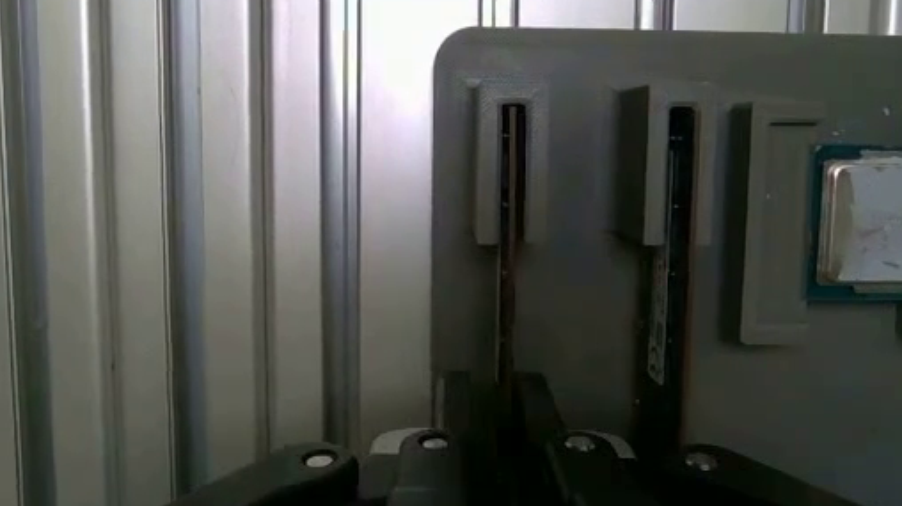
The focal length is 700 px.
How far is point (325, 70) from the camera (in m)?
0.17
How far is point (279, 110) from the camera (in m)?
0.17
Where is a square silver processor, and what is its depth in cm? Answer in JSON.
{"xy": [888, 201], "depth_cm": 16.0}
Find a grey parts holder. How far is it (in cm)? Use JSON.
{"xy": [876, 400], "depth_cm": 17.7}
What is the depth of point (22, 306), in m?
0.18
